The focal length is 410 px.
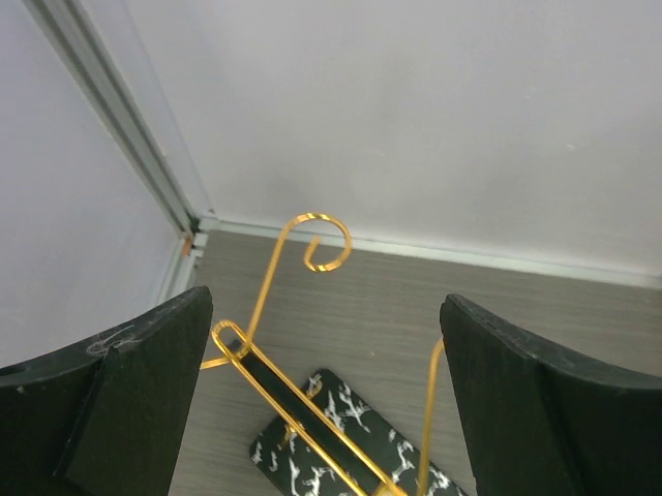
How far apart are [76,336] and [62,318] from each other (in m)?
0.04

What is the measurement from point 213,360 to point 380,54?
41.3cm

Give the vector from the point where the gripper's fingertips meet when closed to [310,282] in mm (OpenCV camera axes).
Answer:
(-28, 32, 449)

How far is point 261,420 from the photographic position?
512mm

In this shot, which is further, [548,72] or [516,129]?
[516,129]

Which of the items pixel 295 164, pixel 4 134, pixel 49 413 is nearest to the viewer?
pixel 49 413

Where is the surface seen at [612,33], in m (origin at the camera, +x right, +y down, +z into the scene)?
(0.218, -0.167, 0.311)

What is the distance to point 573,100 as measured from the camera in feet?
1.21

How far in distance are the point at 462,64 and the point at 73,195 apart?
40.2 cm

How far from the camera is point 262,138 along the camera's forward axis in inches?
18.76

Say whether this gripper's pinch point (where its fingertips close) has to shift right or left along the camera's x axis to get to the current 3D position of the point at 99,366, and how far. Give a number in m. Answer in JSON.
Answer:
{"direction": "left", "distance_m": 0.043}

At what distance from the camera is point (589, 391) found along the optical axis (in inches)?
2.54

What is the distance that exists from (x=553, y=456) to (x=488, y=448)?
0.03m

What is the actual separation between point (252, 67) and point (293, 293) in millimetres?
314

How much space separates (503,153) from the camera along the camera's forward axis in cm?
44.0

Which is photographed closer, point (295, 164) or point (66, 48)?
point (66, 48)

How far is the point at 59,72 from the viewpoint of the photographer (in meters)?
0.37

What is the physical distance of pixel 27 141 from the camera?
350 millimetres

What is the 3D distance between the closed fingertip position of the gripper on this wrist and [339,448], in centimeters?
14.7

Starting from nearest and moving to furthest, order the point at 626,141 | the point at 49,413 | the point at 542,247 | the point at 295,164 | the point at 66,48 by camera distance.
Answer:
the point at 49,413
the point at 66,48
the point at 626,141
the point at 295,164
the point at 542,247

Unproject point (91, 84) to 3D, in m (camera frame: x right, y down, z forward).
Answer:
(-0.239, -0.165, 0.400)

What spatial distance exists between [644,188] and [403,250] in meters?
0.31

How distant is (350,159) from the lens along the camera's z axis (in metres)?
0.49

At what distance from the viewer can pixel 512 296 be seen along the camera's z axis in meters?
0.59

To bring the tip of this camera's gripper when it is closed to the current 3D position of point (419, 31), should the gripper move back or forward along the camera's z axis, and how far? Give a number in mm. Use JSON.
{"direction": "forward", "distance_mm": 183}

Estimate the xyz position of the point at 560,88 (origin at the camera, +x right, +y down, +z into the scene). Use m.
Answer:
(0.205, -0.144, 0.359)

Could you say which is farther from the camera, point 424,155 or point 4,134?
point 424,155
